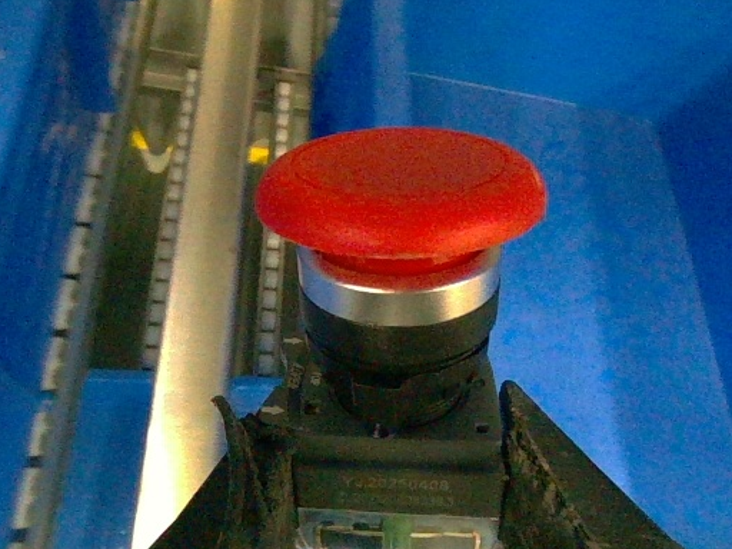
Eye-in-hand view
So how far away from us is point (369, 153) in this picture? 0.080 meters
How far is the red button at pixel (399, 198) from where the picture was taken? 0.069 meters
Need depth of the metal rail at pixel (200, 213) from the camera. 0.322 meters
